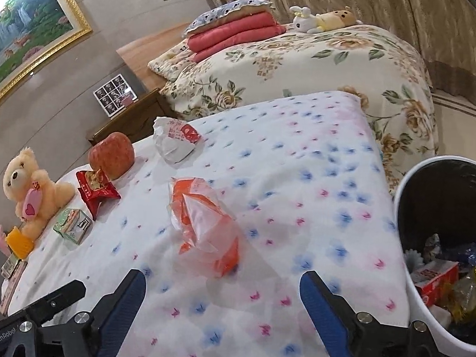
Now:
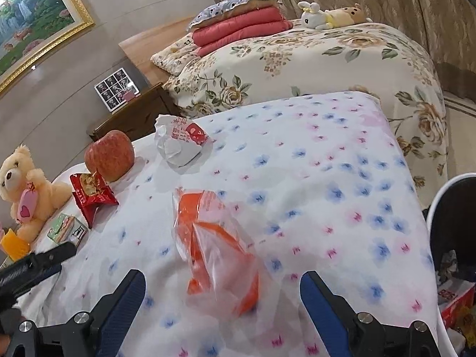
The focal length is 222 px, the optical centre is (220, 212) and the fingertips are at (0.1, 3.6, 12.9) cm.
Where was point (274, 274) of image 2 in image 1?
[252, 240]
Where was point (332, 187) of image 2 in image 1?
[304, 171]
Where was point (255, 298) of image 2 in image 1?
[235, 260]
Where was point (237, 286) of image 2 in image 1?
[217, 239]
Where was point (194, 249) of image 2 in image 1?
[184, 214]
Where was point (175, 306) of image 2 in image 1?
[170, 273]
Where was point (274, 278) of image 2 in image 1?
[252, 244]
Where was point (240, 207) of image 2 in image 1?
[226, 191]
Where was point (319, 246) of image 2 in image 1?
[290, 217]
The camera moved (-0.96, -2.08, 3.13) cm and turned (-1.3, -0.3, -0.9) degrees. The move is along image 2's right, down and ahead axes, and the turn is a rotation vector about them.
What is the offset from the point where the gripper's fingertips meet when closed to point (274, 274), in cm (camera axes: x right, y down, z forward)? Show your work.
In image 1: (252, 240)
Lens distortion: small
With the camera's turn undone = (252, 240) rotated by (1.3, 0.3, 0.9) degrees = (253, 235)
Disparity in y = 235 - 274 = -39 px
Pixels from centre = 235 - 212 = 23 px
Depth = (focal length * move down - pixels from centre * move ahead) / disparity = (222 * (-2.08) - 23 * 3.13) / (-39) = (-461.76 - 71.99) / (-39) = -533.75 / (-39) = 13.7 cm
Right of the camera ≈ 3.5 cm
Down from the camera ≈ 4.0 cm
Offset = (right, down, depth) - fingertips = (3.5, 4.0, 13.7) - (0.1, 3.6, 12.9) = (3.4, 0.4, 0.8) cm
Between the fingers? maybe
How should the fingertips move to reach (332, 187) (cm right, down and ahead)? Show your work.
In image 1: (304, 171)
Lens distortion: too large to triangulate
Depth by eye ≈ 15.7 cm
Right of the camera ≈ 8.8 cm
Down from the camera ≈ -1.9 cm
Offset = (right, down, depth) - fingertips = (8.8, -1.9, 15.7) - (0.1, 3.6, 12.9) = (8.7, -5.5, 2.8) cm
Between the fingers? no
